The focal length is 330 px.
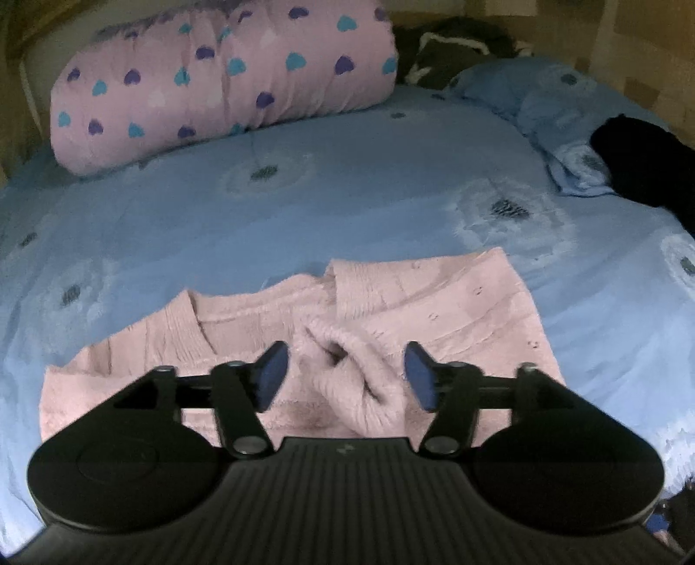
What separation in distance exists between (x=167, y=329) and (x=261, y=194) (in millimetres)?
257

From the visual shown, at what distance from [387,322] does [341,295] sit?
0.150ft

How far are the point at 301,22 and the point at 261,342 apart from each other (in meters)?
0.626

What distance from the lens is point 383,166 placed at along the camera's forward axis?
482 mm

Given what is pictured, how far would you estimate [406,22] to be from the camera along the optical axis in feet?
3.089

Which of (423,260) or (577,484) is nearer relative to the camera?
(577,484)

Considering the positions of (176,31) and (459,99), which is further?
(459,99)

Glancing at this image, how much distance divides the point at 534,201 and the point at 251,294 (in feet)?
1.230

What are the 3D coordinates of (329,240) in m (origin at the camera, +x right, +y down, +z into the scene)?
(-0.020, -0.035, 0.354)

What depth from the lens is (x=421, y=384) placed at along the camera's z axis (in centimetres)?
11.1

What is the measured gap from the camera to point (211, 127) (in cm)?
61.5

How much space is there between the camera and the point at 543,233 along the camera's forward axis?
333mm

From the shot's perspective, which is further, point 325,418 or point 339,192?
point 339,192

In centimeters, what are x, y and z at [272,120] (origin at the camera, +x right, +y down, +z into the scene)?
(-16.6, -34.1, 65.8)

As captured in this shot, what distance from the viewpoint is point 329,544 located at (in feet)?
0.119

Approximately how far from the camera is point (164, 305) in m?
0.300

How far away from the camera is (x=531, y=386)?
0.083 m
